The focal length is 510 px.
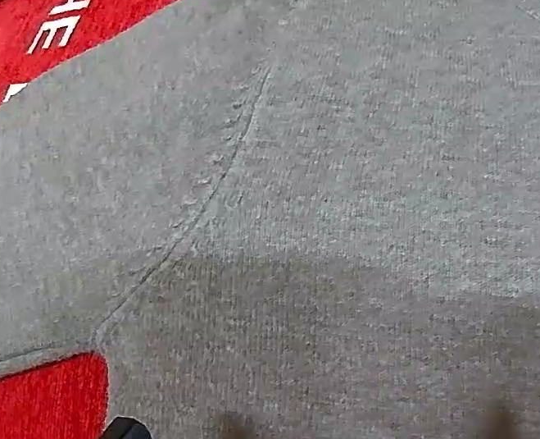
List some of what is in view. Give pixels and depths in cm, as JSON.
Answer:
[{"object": "small grey-brown knit sweater", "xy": [437, 226], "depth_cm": 14.5}]

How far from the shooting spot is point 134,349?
0.159 m

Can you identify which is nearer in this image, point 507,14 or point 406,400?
point 406,400

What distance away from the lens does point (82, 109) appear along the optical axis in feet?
0.691

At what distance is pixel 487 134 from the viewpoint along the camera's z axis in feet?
0.504

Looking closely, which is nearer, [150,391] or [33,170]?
[150,391]

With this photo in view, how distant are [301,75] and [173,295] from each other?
3.61 inches

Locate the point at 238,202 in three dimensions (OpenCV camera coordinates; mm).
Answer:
(-11, -6, 168)

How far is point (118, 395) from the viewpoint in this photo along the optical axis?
15.4 centimetres

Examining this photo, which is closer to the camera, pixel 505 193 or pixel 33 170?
pixel 505 193

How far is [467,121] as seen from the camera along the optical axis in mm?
158

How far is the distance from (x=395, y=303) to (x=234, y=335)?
0.163 feet

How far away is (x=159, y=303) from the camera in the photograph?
163 mm

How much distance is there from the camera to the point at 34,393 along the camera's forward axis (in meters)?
0.169

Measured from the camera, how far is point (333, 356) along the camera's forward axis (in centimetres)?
13.9

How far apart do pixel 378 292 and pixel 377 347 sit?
0.016 metres

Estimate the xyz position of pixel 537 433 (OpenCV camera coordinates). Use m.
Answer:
(0.072, 0.059, 0.114)

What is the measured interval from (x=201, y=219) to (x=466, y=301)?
0.296 ft
